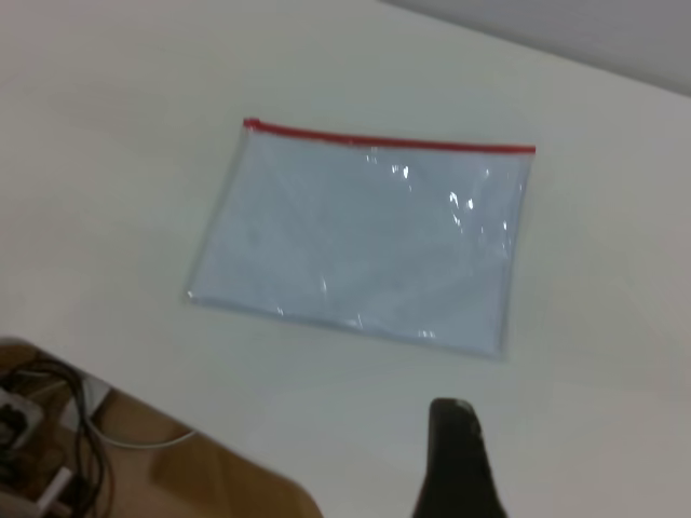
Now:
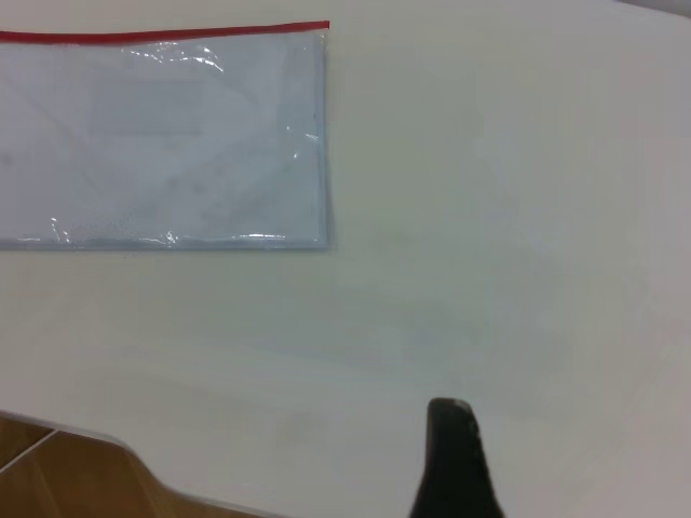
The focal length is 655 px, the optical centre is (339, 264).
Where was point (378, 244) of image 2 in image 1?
[541, 365]
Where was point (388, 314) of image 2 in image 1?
[538, 432]
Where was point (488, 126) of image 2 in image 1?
[669, 272]
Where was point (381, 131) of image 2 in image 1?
[565, 259]
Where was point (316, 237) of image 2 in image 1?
[489, 347]
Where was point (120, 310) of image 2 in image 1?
[321, 376]
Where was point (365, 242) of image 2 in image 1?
[530, 361]
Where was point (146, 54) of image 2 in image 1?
[376, 158]
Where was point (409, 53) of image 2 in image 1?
[607, 187]
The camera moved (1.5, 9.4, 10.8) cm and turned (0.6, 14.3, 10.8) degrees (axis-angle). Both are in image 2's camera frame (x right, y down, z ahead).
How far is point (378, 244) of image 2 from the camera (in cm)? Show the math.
Match in image 1: (541, 365)
Lens distortion: small
Without the rotation = (541, 365) rotated by (-0.6, -14.3, -10.8) degrees = (388, 344)
Parallax in y = 344 − 244 = 100 px
Pixels from centre = 344 − 264 = 80 px
Depth = (focal length × move down − pixels from centre × move ahead) ÷ parallax = (655 × 9.4 − 80 × 10.8) ÷ 100 = (6157 − 864) ÷ 100 = 5293 ÷ 100 = 52.9 cm
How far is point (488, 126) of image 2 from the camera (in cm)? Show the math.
Match in image 1: (669, 272)
Lens distortion: small
Without the rotation = (669, 272) rotated by (-0.6, -14.3, -10.8) degrees = (481, 236)
Parallax in y = 236 − 126 = 110 px
Pixels from centre = 236 − 264 = -28 px
Depth = (focal length × move down − pixels from centre × move ahead) ÷ parallax = (655 × 9.4 − (-28) × 10.8) ÷ 110 = (6157 − (-302.4)) ÷ 110 = 6459.4 ÷ 110 = 58.7 cm
